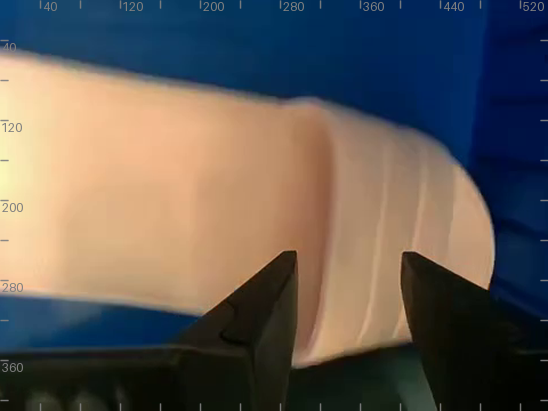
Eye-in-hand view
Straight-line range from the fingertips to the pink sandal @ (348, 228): 0.9 inches.
